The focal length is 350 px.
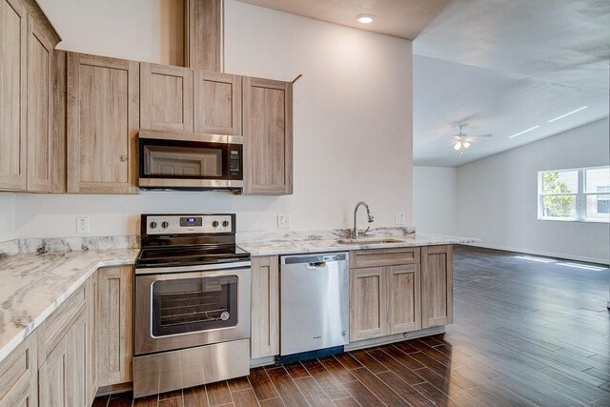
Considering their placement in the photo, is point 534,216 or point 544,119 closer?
point 544,119

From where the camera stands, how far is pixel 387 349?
3.00m

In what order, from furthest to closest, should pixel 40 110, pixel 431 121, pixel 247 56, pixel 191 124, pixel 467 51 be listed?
pixel 431 121
pixel 467 51
pixel 247 56
pixel 191 124
pixel 40 110

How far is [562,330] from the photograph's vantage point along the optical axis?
11.2 feet

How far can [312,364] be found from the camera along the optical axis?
2697 millimetres

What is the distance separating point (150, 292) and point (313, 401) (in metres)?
1.25

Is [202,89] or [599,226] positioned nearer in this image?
[202,89]

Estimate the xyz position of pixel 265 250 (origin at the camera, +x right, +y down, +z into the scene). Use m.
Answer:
(-0.30, 0.35, 2.58)

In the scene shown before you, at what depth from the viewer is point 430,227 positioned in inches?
404

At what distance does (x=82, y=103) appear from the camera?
2355mm

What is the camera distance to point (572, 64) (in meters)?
4.21

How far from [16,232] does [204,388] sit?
1717 millimetres

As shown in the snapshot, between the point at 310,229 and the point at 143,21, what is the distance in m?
2.24

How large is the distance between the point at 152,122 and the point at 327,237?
5.91 ft

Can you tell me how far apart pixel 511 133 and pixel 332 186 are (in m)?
6.14

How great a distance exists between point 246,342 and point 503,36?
3.75 metres

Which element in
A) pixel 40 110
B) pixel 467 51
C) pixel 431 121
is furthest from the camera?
pixel 431 121

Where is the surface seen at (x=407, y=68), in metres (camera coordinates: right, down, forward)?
(1.10, -1.46, 3.72)

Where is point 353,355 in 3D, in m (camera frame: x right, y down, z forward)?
(0.40, 1.26, 2.88)

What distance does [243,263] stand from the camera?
2.43m

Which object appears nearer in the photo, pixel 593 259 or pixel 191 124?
pixel 191 124

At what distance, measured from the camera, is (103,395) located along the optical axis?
2.26 meters

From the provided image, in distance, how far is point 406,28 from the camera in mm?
3443
